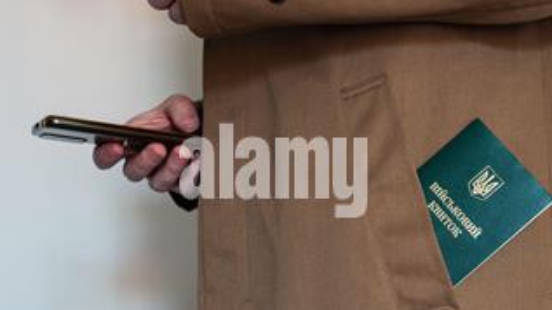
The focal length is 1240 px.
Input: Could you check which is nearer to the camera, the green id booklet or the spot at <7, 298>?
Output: The green id booklet
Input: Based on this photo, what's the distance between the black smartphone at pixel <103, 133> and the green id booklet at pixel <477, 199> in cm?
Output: About 33.5 cm
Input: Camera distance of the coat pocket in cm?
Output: About 97.0 cm
